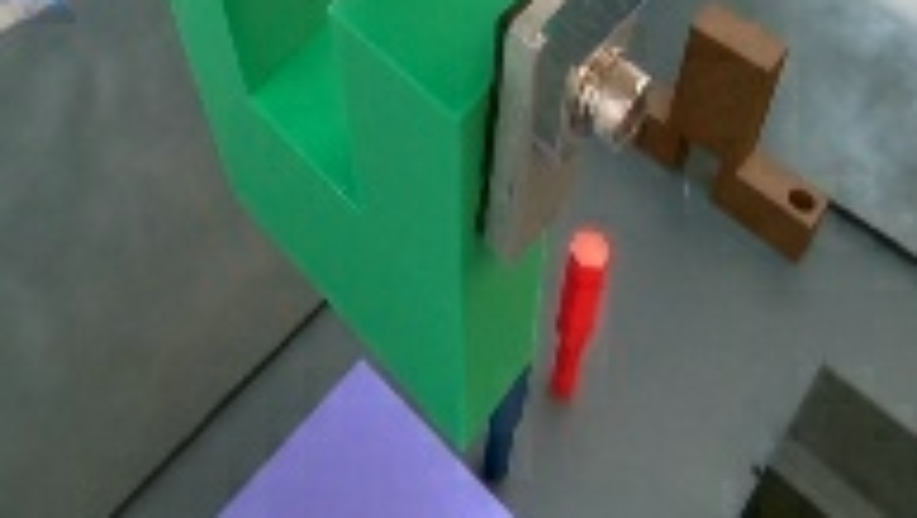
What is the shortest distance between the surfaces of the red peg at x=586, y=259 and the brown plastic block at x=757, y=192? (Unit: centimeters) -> 18
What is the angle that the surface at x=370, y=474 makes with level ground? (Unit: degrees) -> 0
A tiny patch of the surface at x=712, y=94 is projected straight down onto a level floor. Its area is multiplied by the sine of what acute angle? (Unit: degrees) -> 2
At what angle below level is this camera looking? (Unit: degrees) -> 46
